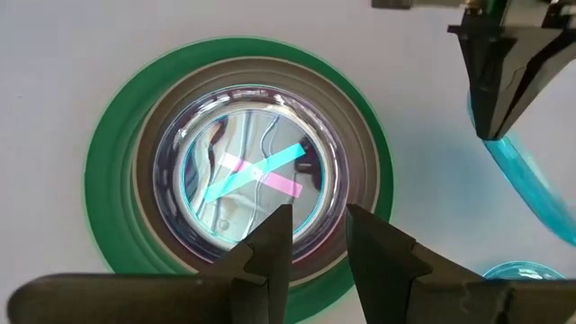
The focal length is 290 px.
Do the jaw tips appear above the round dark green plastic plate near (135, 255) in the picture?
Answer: yes
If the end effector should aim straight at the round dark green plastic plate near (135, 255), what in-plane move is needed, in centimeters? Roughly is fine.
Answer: left: 12 cm; down: 8 cm
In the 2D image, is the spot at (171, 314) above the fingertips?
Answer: no
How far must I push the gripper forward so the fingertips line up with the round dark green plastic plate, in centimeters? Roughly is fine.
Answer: approx. 7 cm
